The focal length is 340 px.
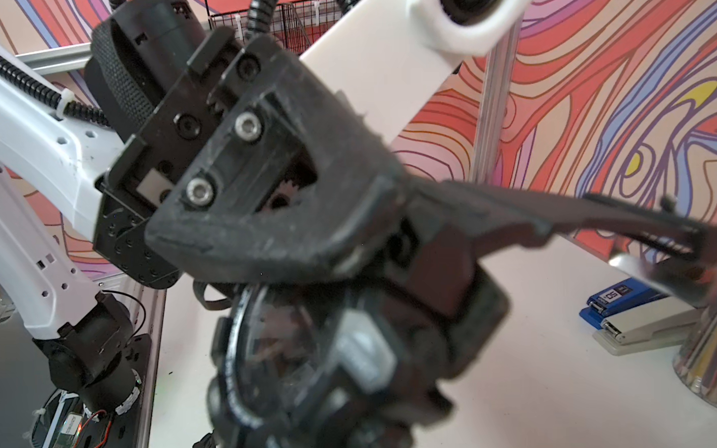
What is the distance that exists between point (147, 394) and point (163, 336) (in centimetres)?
10.0

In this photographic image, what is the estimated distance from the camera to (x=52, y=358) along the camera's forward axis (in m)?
0.29

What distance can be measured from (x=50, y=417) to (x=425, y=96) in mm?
553

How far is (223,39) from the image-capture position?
11.2 centimetres

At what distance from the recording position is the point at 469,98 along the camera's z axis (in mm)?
787

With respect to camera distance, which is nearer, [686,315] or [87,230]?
[87,230]

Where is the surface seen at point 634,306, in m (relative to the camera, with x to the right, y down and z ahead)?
(0.330, 0.097, 0.490)

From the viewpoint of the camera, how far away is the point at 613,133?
62.6 cm

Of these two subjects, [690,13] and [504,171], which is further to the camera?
[504,171]

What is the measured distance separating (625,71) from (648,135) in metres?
0.09

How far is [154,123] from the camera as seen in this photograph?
0.11 m

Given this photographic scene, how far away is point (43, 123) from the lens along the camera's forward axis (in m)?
0.19

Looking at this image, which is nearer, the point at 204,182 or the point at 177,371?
the point at 204,182

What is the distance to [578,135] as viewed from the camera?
0.67m

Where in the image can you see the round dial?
(275, 345)

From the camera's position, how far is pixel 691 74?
21.04 inches

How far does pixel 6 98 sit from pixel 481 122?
0.81 meters

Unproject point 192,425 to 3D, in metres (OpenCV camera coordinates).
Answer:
(-0.201, 0.228, 0.372)
